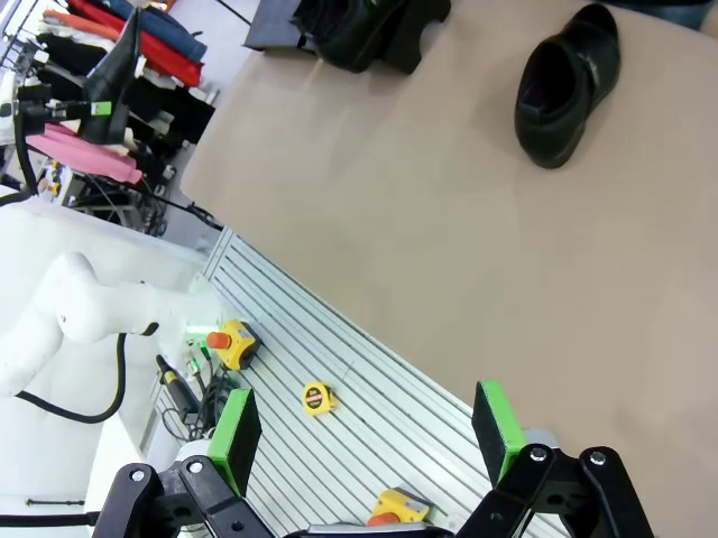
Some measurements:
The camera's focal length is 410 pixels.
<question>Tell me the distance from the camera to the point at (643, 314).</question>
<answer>35.6 centimeters</answer>
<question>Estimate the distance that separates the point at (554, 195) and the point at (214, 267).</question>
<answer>82.1 centimeters</answer>
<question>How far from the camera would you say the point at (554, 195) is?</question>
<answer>43.8 centimeters</answer>
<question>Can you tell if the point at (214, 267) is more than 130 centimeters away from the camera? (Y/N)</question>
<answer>N</answer>
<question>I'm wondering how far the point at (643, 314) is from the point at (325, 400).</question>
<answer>52.7 centimeters</answer>
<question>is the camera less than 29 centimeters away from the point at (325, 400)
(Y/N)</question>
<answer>N</answer>
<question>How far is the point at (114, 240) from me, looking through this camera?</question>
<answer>167.5 centimeters</answer>
